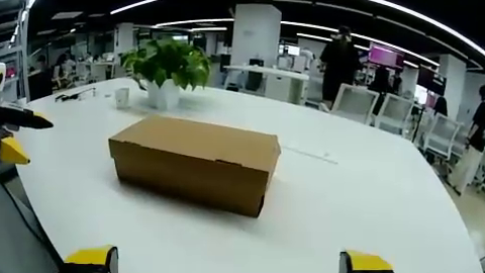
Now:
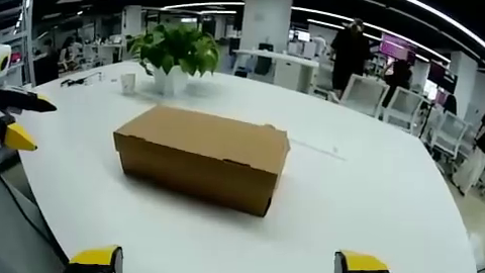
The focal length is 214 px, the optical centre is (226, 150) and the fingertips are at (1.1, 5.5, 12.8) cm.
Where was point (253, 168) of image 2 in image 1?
[244, 166]
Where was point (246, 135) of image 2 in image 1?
[237, 139]
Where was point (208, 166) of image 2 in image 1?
[201, 168]
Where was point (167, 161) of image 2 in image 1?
[160, 165]
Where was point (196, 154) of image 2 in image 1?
[189, 156]
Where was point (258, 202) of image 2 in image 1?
[251, 203]
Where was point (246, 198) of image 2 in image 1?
[238, 199]
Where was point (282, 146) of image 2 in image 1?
[273, 148]
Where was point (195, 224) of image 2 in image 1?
[189, 227]
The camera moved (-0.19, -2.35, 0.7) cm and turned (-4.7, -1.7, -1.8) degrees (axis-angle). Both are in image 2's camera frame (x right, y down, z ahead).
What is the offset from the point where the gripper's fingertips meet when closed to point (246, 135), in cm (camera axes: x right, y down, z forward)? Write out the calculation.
In image 1: (237, 139)
Lens distortion: small
With the camera's turn undone = (237, 139) rotated by (4.7, 1.7, 1.8) degrees = (244, 122)
Disparity in y = 122 - 135 = -13 px
Pixels from centre = 122 - 150 = -28 px
Depth = (focal length * move down - pixels from centre * move ahead) / disparity = (214 * (-2.35) - (-28) * 0.7) / (-13) = (-502.9 - (-19.6)) / (-13) = -483.3 / (-13) = 37.2 cm
Right of the camera: about 3.3 cm
Down from the camera: about -2.6 cm
Offset = (right, down, depth) - fingertips = (3.3, -2.6, 37.2) - (1.1, 5.5, 12.8) = (2.2, -8.1, 24.4) cm
Would closing now pinch that exact spot? no
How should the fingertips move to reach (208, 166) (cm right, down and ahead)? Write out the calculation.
In image 1: (201, 168)
Lens distortion: small
With the camera's turn undone = (201, 168) rotated by (4.7, 1.7, 1.8) degrees = (207, 150)
Disparity in y = 150 - 166 = -16 px
Pixels from centre = 150 - 150 = 0 px
Depth = (focal length * move down - pixels from centre * move ahead) / disparity = (214 * (-2.35) - 0 * 0.7) / (-16) = (-502.9 - 0) / (-16) = -502.9 / (-16) = 31.4 cm
Right of the camera = (x - centre x) * depth / focal length = (208 - 226) * 31.4 / 214 = -2.6 cm
Down from the camera = (y - centre y) * depth / focal length = (166 - 150) * 31.4 / 214 = 2.3 cm
Offset = (right, down, depth) - fingertips = (-2.6, 2.3, 31.4) - (1.1, 5.5, 12.8) = (-3.7, -3.2, 18.6) cm
Would closing now pinch that exact spot? no
